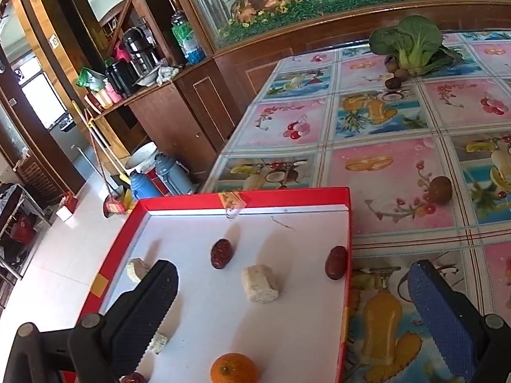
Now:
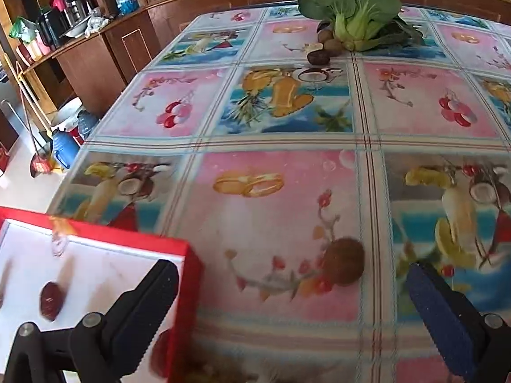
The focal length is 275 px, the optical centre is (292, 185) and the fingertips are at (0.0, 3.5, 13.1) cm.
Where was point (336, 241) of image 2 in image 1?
[434, 178]
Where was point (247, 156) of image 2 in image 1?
[363, 148]
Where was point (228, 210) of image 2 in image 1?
[360, 179]
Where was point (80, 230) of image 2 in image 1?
[250, 200]
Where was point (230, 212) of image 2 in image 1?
[362, 180]
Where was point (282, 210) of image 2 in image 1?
[395, 174]
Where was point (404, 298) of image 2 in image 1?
[479, 210]
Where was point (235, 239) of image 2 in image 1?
[369, 193]
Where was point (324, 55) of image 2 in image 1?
[397, 81]
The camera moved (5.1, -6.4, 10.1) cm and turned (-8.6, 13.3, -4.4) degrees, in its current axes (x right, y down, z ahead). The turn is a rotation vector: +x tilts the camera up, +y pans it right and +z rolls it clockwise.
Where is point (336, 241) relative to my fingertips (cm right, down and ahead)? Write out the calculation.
Same point in image 1: (434, 178)
Lens distortion: large, but it has little effect on this depth
With the camera's turn undone = (434, 178) rotated by (8.6, -13.3, 4.4) degrees = (363, 146)
Shift in y = 146 - 241 = -95 px
Pixels from centre = 146 - 185 = -39 px
Depth = (focal length × move down - pixels from centre × move ahead) / shift = (275 × (-6.4) - (-39) × 10.1) / (-95) = (-1760 - (-393.9)) / (-95) = -1366.1 / (-95) = 14.4 cm
Right of the camera = (x - centre x) × depth / focal length = (336 - 292) × 14.4 / 275 = 2.3 cm
Down from the camera = (y - centre y) × depth / focal length = (241 - 185) × 14.4 / 275 = 2.9 cm
From the fingertips = (right, down, depth) - fingertips = (2.3, 2.9, 14.4) - (0.0, 3.5, 13.1) = (2.3, -0.6, 1.3) cm
Between the fingers? maybe
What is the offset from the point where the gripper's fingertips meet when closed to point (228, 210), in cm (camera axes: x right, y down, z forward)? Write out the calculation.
Same point in image 1: (360, 179)
Lens distortion: small
With the camera's turn undone = (360, 179) rotated by (8.6, -13.3, 4.4) degrees = (297, 141)
Shift in x = 297 - 228 = 69 px
Pixels from centre = 297 - 292 = 5 px
Depth = (focal length × move right - pixels from centre × move ahead) / shift = (275 × 5.1 - 5 × 10.1) / 69 = (1402.5 - 50.5) / 69 = 1352 / 69 = 19.6 cm
Right of the camera ≈ -4.7 cm
Down from the camera ≈ 1.9 cm
From the fingertips = (right, down, depth) - fingertips = (-4.7, 1.9, 19.6) - (0.0, 3.5, 13.1) = (-4.7, -1.6, 6.5) cm
Between the fingers? no
